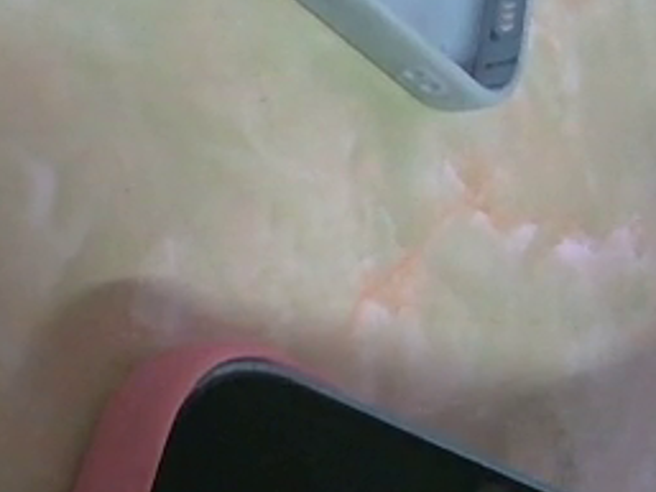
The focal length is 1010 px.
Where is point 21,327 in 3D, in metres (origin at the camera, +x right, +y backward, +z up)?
(-0.032, -0.104, -0.009)

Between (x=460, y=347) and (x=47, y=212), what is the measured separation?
0.270ft

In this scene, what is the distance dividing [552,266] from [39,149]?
11.5cm

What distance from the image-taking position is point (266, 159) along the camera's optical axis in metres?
0.135

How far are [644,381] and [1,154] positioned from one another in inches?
6.35

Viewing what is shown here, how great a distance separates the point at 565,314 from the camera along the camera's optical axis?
197 mm

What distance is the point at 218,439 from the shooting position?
0.355 feet

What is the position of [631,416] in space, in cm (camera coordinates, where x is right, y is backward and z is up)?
(6.4, -21.6, -3.6)

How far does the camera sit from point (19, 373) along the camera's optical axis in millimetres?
103

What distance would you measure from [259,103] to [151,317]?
3.5 centimetres

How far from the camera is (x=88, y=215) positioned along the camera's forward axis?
11.2cm

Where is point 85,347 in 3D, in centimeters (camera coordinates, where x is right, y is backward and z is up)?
(-2.7, -11.0, -1.1)

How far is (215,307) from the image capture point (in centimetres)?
12.6

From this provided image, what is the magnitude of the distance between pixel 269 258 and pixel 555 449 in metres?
0.083

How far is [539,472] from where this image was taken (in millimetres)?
184

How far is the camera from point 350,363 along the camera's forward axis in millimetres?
146

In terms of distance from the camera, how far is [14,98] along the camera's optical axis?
10.5cm
